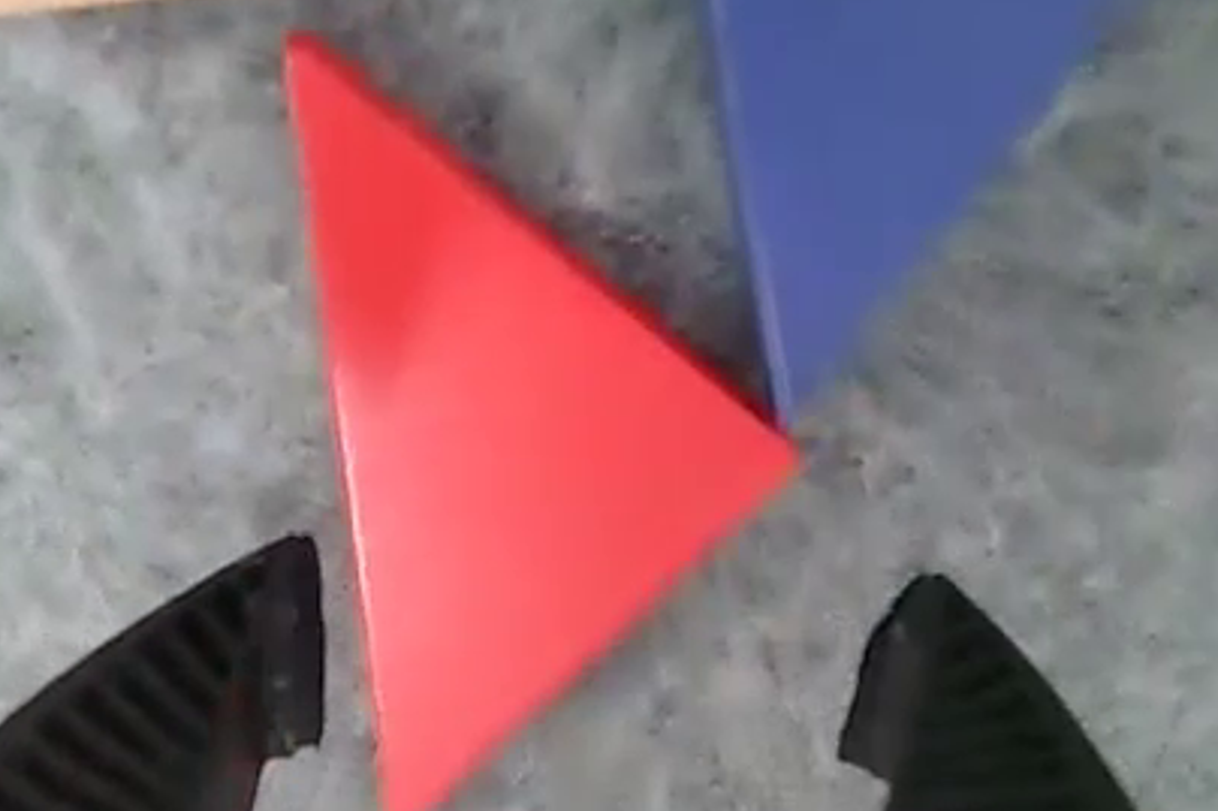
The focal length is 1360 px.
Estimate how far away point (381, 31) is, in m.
0.134
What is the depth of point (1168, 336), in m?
0.143
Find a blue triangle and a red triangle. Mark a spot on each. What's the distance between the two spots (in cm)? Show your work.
Blue triangle: pixel (911, 97), depth ≈ 12.5 cm
Red triangle: pixel (492, 402), depth ≈ 13.7 cm
Difference in the image plane ≈ 4.7 cm
Depth difference = 13.7 - 12.5 = 1.2 cm
Total distance = √(difference in the image plane² + depth difference²) = √(4.7² + 1.2²) = 4.9 cm
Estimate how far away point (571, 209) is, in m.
0.141
